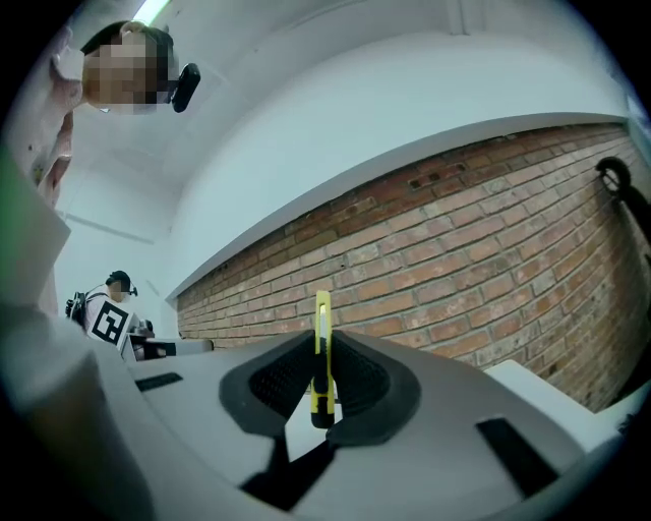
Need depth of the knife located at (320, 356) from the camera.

Approx. 10.3 centimeters

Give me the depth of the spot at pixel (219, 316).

Approx. 81.3 centimeters

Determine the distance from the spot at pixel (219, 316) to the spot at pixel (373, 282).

Approx. 94.1 centimeters

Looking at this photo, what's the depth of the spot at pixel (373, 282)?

Approx. 46.3 centimeters

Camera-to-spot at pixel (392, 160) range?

Approx. 41.3 centimeters

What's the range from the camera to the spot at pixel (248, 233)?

Approx. 61.7 centimeters

